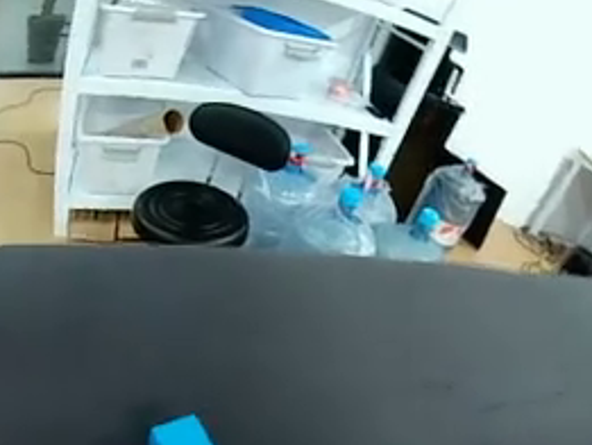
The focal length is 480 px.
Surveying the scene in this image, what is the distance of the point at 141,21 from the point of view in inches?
48.92

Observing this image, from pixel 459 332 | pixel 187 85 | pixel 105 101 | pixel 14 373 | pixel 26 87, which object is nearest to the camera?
pixel 14 373

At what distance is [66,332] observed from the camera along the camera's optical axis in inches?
12.81

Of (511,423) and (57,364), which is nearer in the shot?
(57,364)

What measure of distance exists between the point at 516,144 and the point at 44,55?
3.058 metres

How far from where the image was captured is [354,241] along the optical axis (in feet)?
4.433

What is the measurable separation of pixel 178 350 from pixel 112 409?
0.244ft

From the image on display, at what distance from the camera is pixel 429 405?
14.78 inches

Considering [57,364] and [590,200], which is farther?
[590,200]

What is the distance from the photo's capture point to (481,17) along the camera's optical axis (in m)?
2.130

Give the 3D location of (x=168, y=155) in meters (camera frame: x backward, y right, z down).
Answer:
(-1.714, -0.462, -0.261)

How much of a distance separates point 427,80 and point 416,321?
1371 millimetres

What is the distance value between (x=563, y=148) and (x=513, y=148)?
375mm

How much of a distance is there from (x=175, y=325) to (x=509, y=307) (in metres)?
0.422

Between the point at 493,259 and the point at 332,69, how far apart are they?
52.46 inches

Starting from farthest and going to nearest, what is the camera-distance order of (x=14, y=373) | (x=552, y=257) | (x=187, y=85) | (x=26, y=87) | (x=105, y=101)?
(x=552, y=257)
(x=26, y=87)
(x=105, y=101)
(x=187, y=85)
(x=14, y=373)

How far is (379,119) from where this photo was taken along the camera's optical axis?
172.8 centimetres

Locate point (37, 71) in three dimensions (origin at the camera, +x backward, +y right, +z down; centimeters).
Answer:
(-288.6, -176.8, -115.9)

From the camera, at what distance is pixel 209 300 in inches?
15.87

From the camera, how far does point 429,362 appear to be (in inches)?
16.73

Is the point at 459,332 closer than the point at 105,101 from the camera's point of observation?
Yes

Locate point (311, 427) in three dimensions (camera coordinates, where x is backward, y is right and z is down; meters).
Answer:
(-0.321, 0.011, 0.147)

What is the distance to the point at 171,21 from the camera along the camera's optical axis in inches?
50.22
